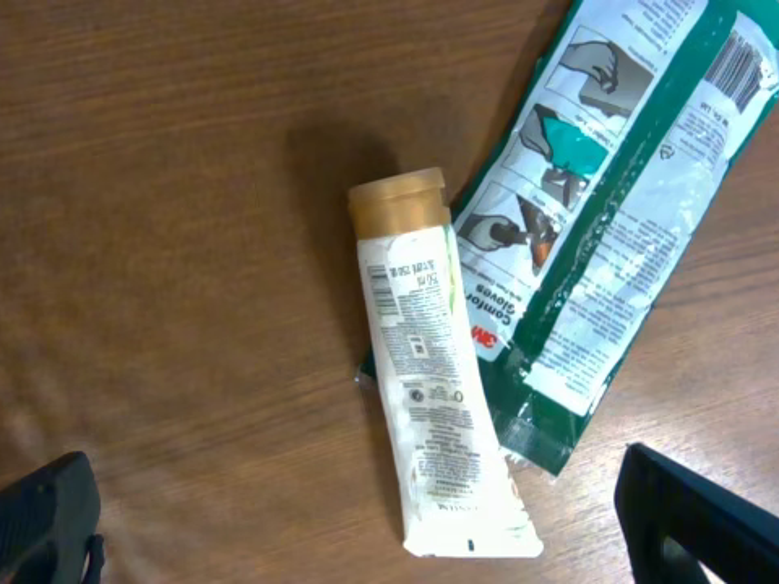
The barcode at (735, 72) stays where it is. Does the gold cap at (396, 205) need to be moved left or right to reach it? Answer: right
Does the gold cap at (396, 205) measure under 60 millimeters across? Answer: Yes.
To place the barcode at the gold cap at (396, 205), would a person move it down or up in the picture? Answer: down
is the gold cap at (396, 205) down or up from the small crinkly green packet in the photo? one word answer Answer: down
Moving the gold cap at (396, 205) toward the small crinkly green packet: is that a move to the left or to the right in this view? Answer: right
